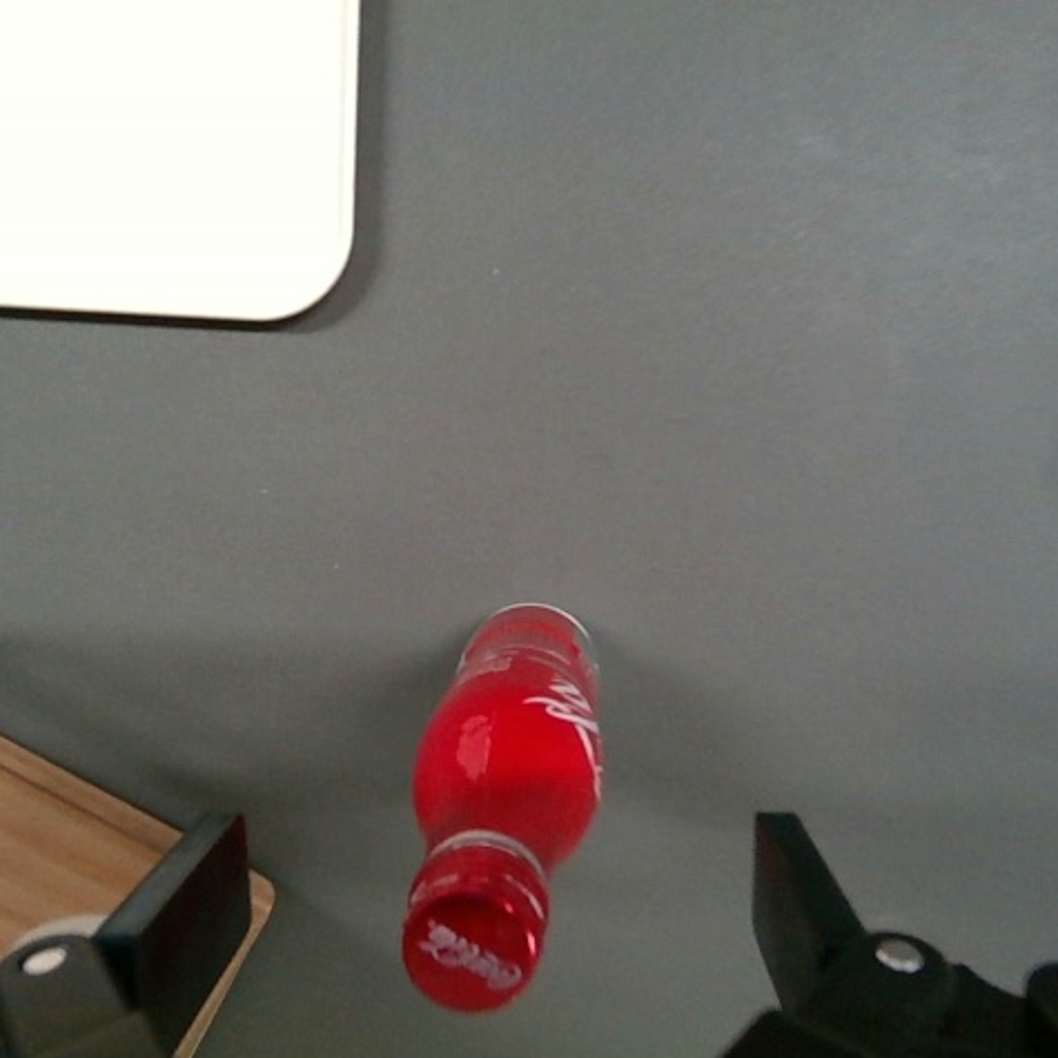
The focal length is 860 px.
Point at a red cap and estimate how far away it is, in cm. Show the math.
Pixel: (477, 914)
Opposite edges: (456, 1007), (494, 842)
Size in the image = √((494 − 456)² + (1007 − 842)²) = 169 px
Actual size ≈ 3.2 cm
Distance = focal length × actual size ÷ size in the image = 860 × 3.2 ÷ 169 = 16.3 cm
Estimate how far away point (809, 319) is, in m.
0.321
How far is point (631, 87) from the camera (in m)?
0.311
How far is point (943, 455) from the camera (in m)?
0.327
